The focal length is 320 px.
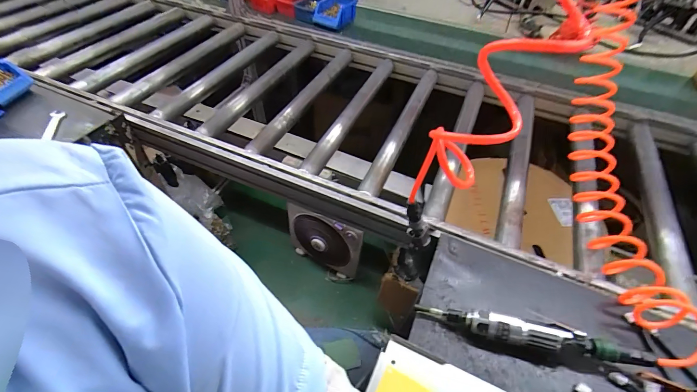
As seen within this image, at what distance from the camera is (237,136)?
1.104 metres

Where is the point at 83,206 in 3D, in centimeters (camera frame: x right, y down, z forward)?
(-13.0, 0.5, 15.6)

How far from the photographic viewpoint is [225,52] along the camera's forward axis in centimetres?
122.3

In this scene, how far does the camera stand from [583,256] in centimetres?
60.2

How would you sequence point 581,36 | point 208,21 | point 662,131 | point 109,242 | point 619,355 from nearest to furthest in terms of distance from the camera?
point 109,242 < point 619,355 < point 662,131 < point 581,36 < point 208,21

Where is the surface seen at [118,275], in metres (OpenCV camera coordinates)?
(-0.111, 0.038, 0.153)

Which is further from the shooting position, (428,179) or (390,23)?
(390,23)

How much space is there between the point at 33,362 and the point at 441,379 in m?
0.388

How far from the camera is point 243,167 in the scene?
2.330 ft

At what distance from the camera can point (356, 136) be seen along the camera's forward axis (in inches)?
61.92

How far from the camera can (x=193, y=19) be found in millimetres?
1229

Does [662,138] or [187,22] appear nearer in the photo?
[662,138]

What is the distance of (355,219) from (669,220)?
0.642m

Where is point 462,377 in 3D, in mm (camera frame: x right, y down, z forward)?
(140, 223, 391)

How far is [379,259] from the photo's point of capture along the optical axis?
56.80 inches

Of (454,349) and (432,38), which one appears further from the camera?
(432,38)

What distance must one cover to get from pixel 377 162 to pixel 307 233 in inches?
22.32

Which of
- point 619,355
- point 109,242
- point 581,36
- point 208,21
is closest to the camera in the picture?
point 109,242

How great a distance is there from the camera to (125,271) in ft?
0.508

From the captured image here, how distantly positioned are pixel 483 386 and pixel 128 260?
40.6 centimetres

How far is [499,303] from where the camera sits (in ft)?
1.712

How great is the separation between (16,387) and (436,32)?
1.317 meters

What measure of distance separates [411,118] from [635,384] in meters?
0.679
